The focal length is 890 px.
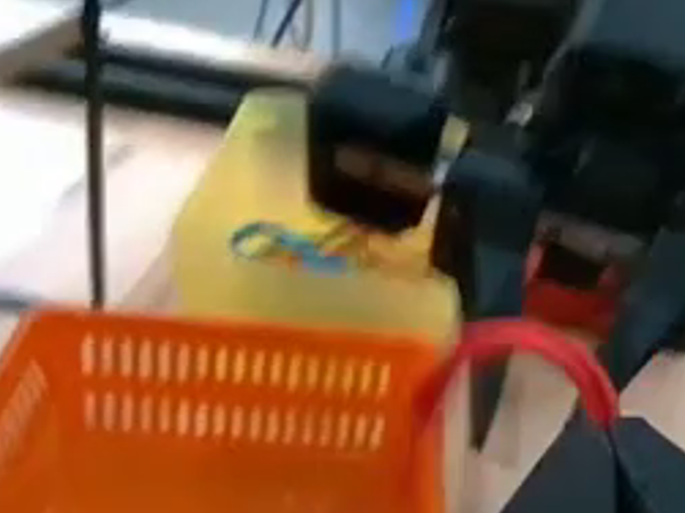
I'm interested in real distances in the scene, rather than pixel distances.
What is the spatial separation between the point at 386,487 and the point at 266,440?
52 mm

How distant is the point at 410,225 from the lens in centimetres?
31.3

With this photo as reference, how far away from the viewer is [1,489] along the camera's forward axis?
316 mm

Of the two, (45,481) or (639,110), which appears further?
(45,481)

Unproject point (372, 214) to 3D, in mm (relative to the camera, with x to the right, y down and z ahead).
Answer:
(12, -14, 311)

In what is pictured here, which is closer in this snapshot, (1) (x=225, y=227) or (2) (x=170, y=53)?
(1) (x=225, y=227)

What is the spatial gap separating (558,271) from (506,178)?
0.054 meters

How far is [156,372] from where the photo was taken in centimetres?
36.1

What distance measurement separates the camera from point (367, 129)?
277 millimetres

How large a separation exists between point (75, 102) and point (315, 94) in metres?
0.419

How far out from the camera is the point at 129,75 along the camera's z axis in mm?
668

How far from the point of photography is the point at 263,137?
525 mm

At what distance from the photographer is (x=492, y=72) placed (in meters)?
0.582

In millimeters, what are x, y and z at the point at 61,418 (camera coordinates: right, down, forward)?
(-103, 62, 360)

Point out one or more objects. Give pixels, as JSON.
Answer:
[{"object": "thin red band", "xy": [522, 336]}]

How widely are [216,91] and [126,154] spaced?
0.312 ft

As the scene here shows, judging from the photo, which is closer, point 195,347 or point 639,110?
point 639,110

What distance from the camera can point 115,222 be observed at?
525 millimetres
